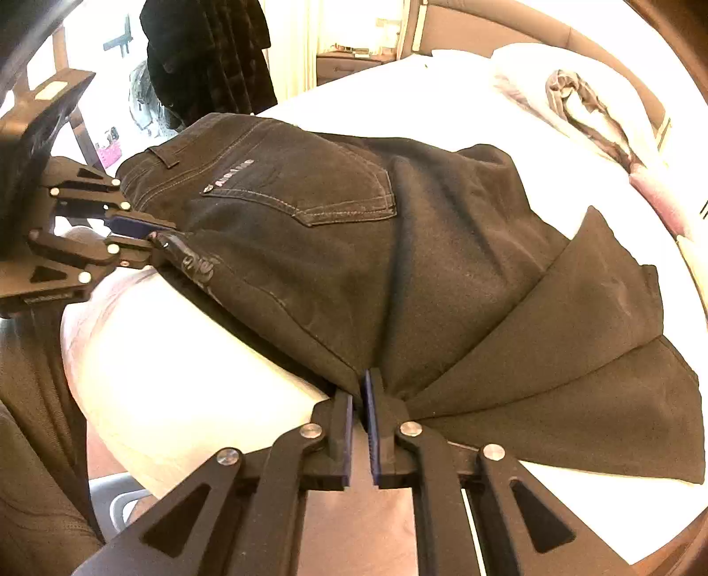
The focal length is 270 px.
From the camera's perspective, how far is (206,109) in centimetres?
68.1

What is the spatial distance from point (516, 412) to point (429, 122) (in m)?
0.405

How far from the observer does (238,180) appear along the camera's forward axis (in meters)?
0.161

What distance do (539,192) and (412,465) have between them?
359 millimetres

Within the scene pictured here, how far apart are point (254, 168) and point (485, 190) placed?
0.169m

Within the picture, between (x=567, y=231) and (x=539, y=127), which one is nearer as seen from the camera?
(x=567, y=231)

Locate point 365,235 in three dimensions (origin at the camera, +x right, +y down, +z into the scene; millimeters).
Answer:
(6, -39, 147)

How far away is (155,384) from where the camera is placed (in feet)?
0.367

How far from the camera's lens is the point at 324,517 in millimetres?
101

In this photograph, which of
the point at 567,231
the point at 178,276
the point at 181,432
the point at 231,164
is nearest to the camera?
the point at 181,432

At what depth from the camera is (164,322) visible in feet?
0.413

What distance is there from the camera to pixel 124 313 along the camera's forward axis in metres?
0.122

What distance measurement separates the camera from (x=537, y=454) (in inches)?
4.63

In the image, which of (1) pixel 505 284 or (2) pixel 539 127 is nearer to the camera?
(1) pixel 505 284

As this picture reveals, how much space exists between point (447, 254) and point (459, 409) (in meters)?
0.084

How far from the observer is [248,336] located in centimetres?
13.1

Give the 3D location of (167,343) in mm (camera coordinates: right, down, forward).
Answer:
(-102, 21, 122)

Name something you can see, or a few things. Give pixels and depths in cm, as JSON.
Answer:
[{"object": "bed", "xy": [354, 98], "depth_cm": 38.1}]
